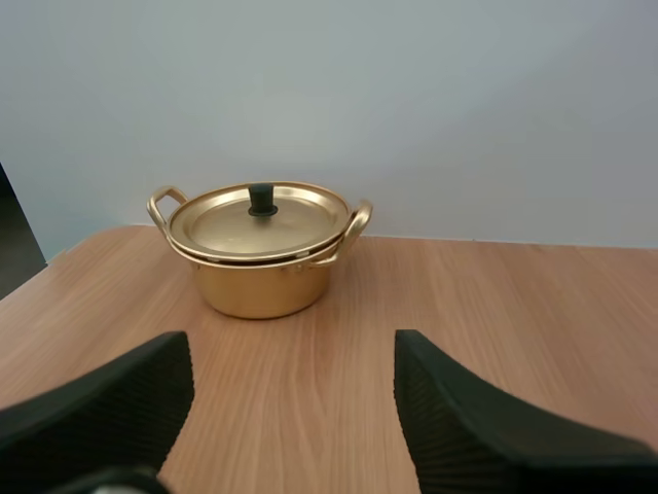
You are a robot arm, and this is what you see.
### Depth of pixel (x=65, y=184) from the viewer (cm)?
50.3 cm.

### What's the z-distance of pixel (x=35, y=96) from the camera (cm)?
44.8 cm.

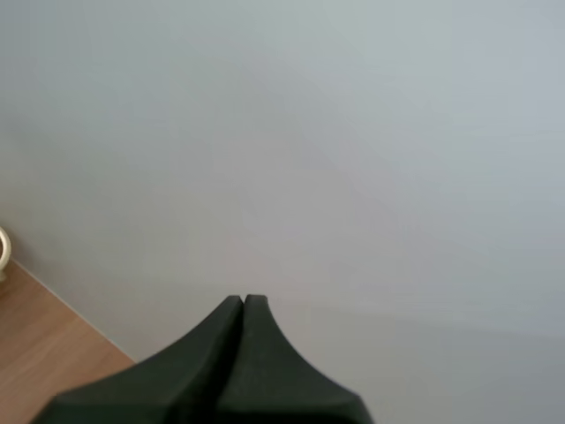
### Depth of pixel (x=343, y=314) from the viewer (cm)?
40.2 cm.

### What's the z-distance of pixel (x=500, y=238) from the camera (cm)?
31.2 cm.

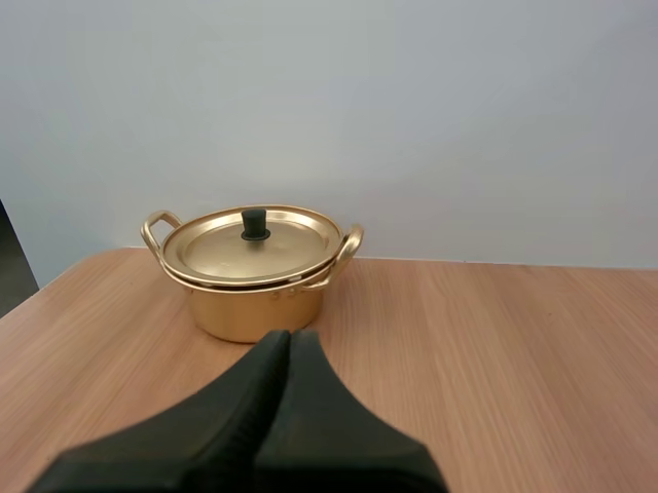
### Depth of pixel (x=516, y=413) from the viewer (cm)?
29.0 cm.

### What's the z-distance of pixel (x=423, y=142) from the camera (cm)?
43.7 cm.

